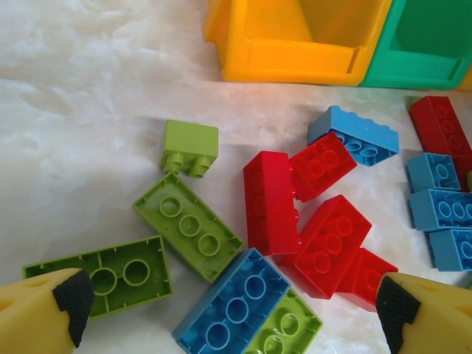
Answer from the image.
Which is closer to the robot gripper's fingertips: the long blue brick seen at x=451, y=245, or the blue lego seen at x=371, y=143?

the blue lego

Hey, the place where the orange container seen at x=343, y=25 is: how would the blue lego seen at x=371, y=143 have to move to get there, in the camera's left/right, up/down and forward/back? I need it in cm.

left by 0.8 centimeters, up by 10.7 centimeters, forward by 3.2 centimeters

